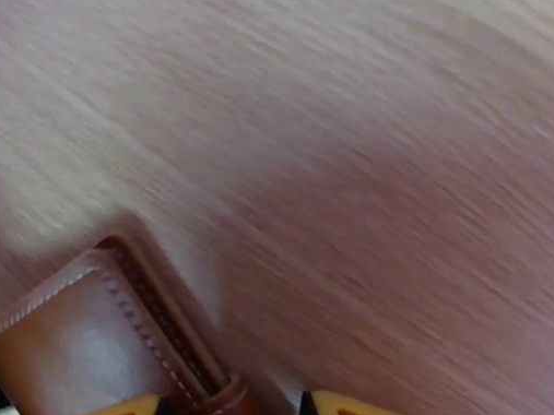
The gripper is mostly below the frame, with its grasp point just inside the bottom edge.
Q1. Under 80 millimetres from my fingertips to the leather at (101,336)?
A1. Yes.

